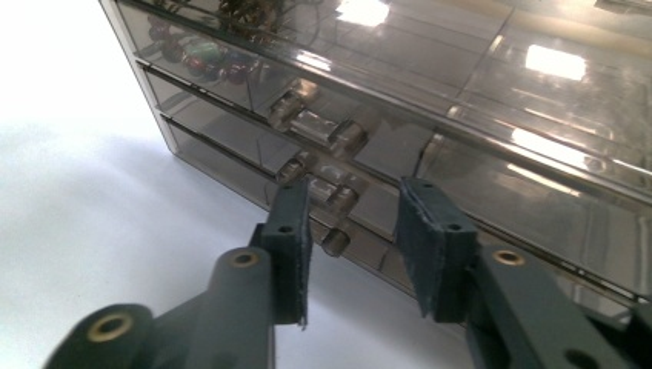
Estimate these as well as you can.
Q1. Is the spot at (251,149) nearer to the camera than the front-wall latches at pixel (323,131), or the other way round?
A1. front-wall latches at pixel (323,131)

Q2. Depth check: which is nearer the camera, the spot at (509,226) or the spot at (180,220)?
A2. spot at (509,226)

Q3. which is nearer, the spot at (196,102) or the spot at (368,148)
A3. spot at (368,148)

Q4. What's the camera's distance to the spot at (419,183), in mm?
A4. 89

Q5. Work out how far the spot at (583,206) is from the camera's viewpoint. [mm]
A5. 84

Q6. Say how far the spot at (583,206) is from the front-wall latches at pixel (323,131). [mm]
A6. 75

